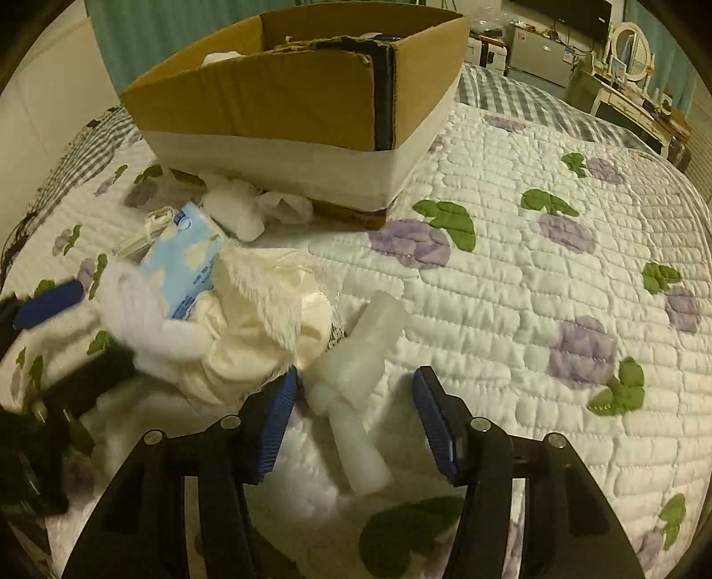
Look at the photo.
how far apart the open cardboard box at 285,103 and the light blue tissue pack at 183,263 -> About 95 mm
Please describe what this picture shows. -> A two-fingered black gripper with blue pads is positioned around a translucent white plastic item on a floral quilted bedspread, near a pile of pale fabric items, a light blue packet and a cardboard box.
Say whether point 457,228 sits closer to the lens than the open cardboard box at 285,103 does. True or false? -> False
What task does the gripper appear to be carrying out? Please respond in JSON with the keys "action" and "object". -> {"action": "grasping or releasing", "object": "translucent white plastic item"}
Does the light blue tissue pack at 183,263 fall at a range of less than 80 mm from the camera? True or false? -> False
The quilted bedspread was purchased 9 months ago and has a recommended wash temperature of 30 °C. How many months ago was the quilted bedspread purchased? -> The quilted bedspread was purchased 9 months ago.
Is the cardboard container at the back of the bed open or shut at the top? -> The cardboard container is open at the top.
